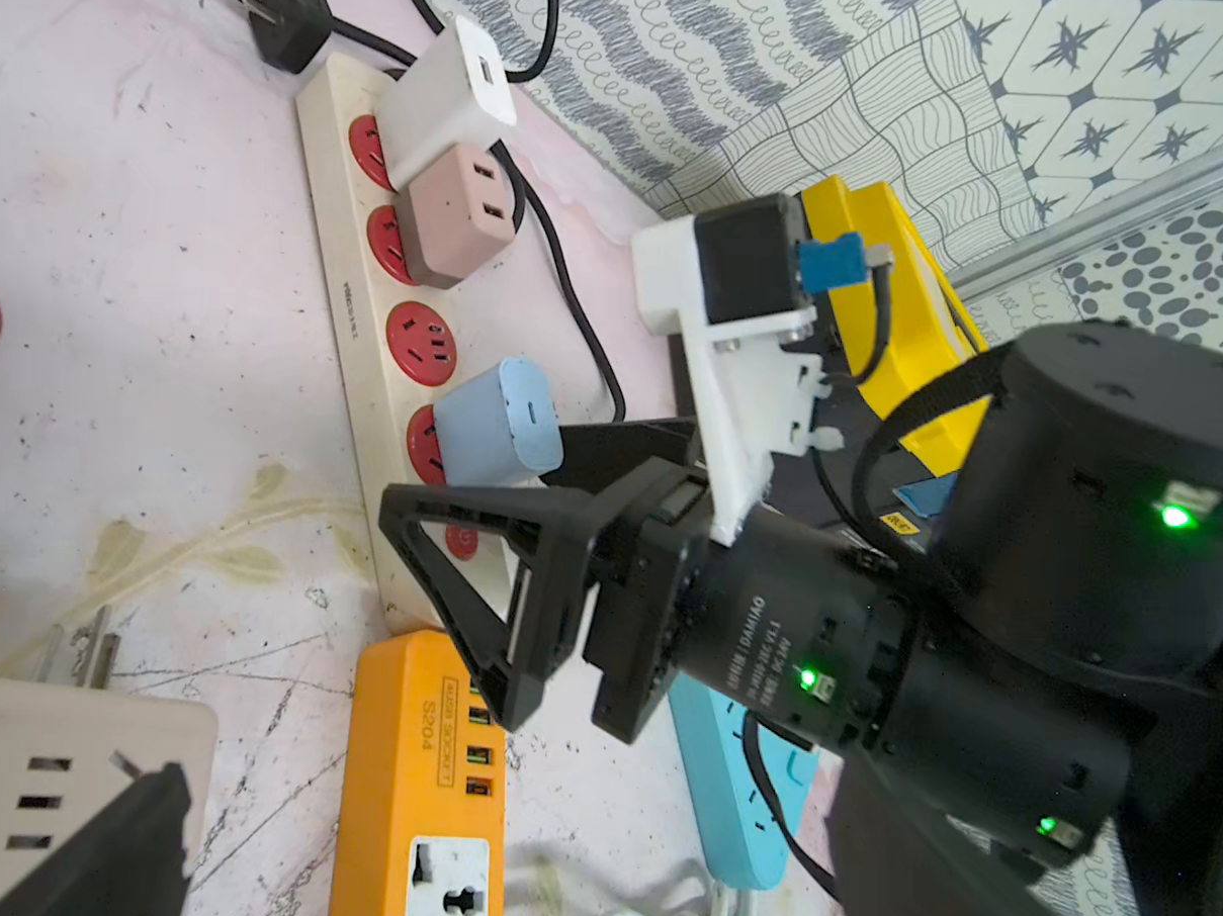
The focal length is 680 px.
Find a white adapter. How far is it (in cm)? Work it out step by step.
Location: (449, 105)
Edge pixels: (378, 127), (503, 66)
Apparent size = sqrt((503 - 378)^2 + (127 - 66)^2) = 139 px
Actual size ≈ 6.2 cm
Depth = focal length * actual size / apparent size = 680 * 6.2 / 139 = 30.3 cm
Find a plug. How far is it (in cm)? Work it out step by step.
Location: (456, 219)
Edge pixels: (405, 252), (506, 178)
Apparent size = sqrt((506 - 405)^2 + (252 - 178)^2) = 125 px
Actual size ≈ 5.2 cm
Depth = focal length * actual size / apparent size = 680 * 5.2 / 125 = 28.3 cm
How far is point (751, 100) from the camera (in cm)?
59.0
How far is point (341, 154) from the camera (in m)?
0.302
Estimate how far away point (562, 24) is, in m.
0.521
